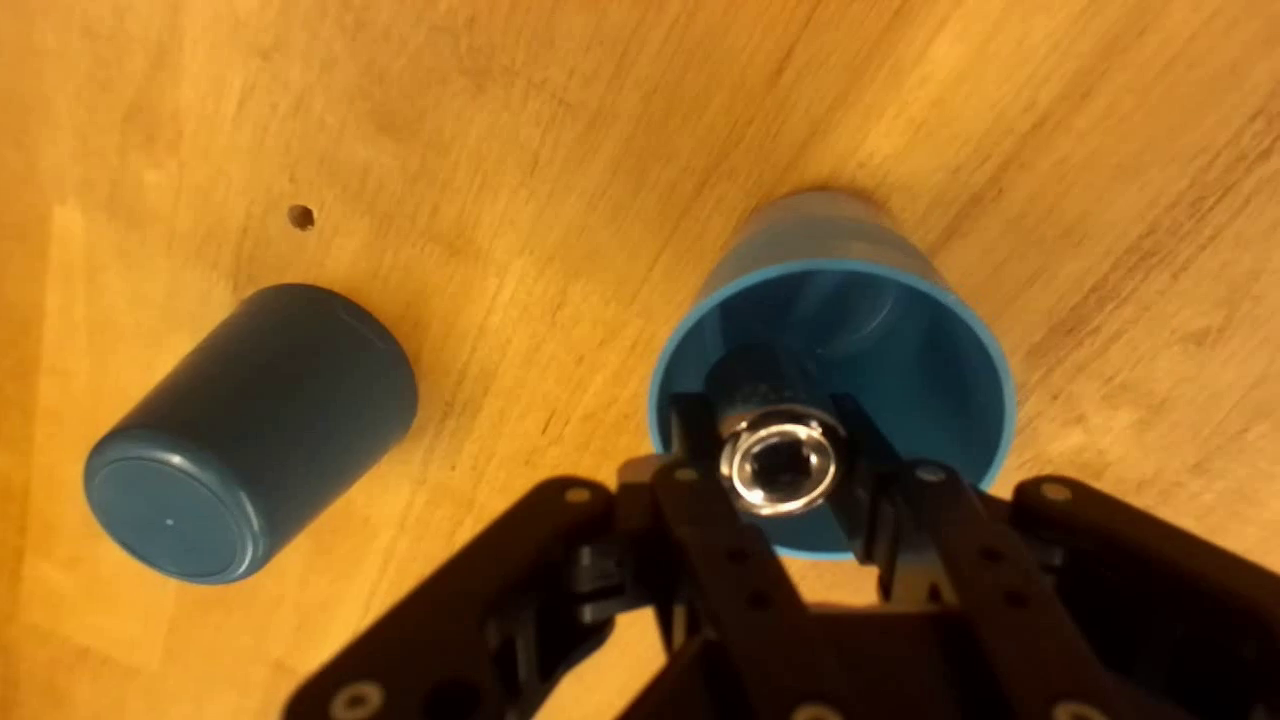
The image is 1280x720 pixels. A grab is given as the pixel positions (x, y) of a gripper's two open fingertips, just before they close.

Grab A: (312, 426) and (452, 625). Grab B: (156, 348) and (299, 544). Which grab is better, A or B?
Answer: B

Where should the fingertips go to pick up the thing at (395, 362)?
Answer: [[136, 353], [351, 531]]

